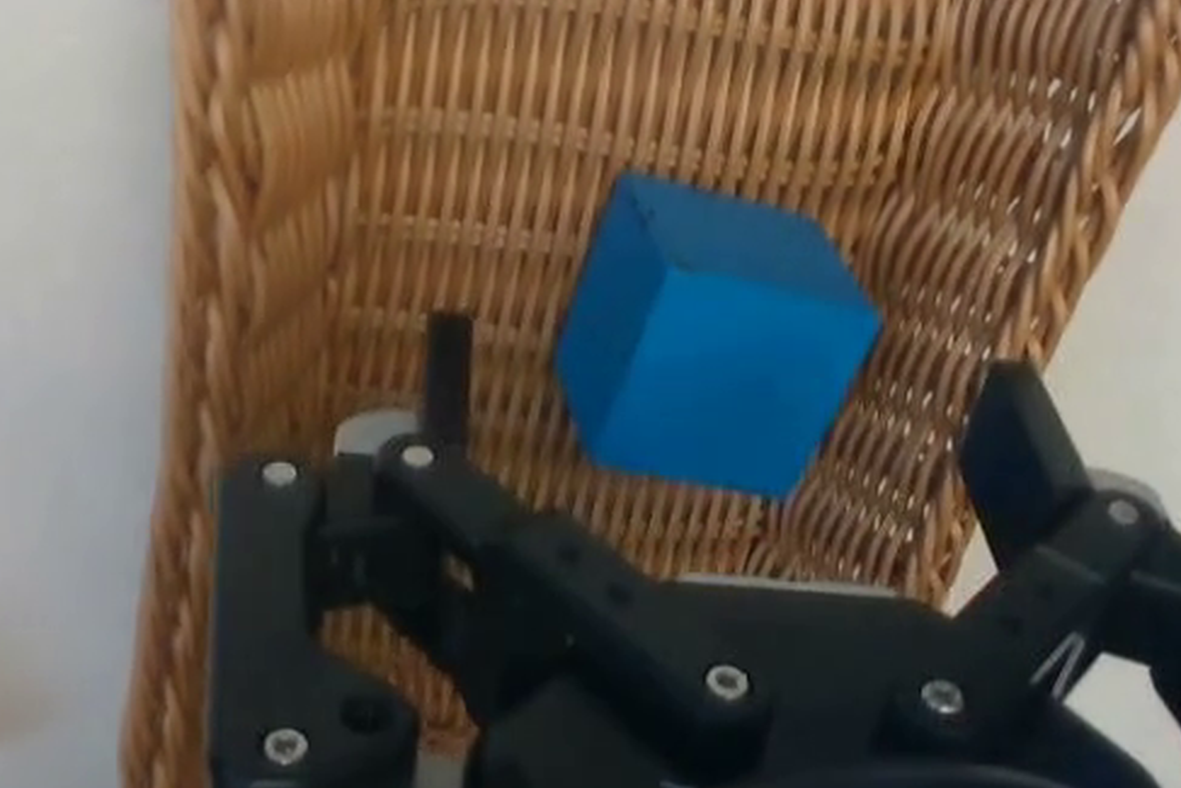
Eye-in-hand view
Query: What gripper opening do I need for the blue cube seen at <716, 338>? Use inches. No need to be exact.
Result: 3in.
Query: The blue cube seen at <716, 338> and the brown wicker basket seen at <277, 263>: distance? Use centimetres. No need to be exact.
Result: 9cm.
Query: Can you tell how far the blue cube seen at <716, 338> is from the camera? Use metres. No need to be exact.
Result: 0.31m.
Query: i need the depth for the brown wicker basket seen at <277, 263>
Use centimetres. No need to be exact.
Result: 31cm.
